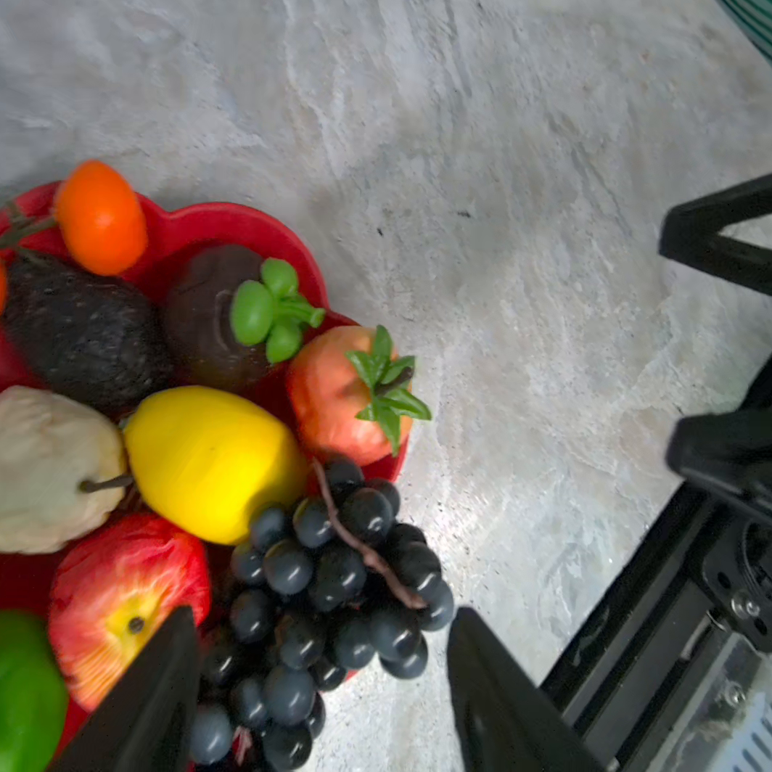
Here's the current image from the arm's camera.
1. Looking through the back of a transparency of this image, is the orange at (101, 220) on the right or left of the yellow lemon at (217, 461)?
right
2. Suppose a coordinate system puts the orange at (101, 220) at a lower x than the yellow lemon. Toward which image side, left or right, does x increase?
right
3. Using screen coordinates where y increases downward, is the dy needed to move a cursor from the yellow lemon to the orange at (101, 220) positive or negative?
negative
